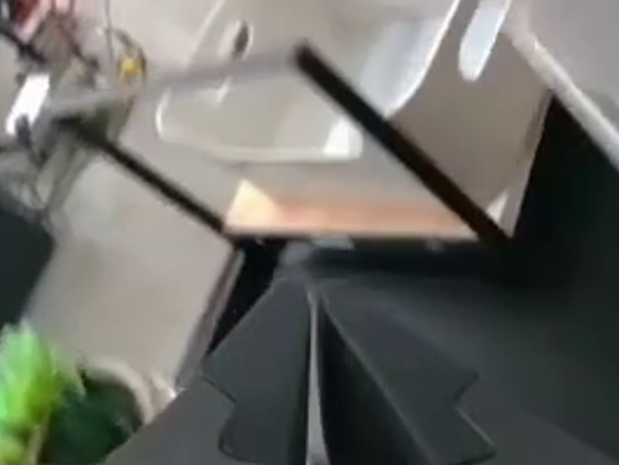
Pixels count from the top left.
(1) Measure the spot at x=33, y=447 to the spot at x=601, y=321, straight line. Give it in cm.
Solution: I'd say 24.3 centimeters.
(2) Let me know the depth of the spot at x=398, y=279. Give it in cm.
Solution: I'd say 43.2 centimeters.
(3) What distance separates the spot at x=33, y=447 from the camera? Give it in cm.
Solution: 28.7 centimeters from the camera.
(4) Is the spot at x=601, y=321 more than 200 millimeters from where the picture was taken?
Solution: yes
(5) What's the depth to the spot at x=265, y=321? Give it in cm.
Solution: Estimated at 9.0 centimeters.
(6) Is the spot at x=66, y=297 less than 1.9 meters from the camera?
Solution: no
